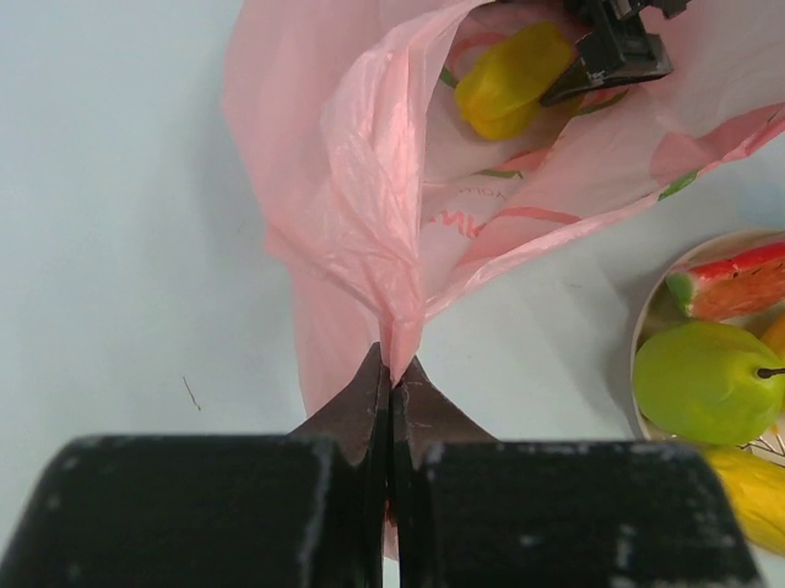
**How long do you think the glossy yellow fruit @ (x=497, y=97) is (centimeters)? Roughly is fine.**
Probably 9cm.

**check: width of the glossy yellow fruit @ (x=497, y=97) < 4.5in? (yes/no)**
yes

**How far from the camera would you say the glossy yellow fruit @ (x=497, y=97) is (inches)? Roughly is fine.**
It's 13in away.

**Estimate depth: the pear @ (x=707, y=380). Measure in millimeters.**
Maybe 236mm.

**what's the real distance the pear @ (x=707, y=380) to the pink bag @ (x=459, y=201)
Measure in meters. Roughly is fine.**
roughly 0.18m

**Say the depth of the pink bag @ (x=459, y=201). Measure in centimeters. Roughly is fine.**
The camera is 32cm from the pink bag @ (x=459, y=201).

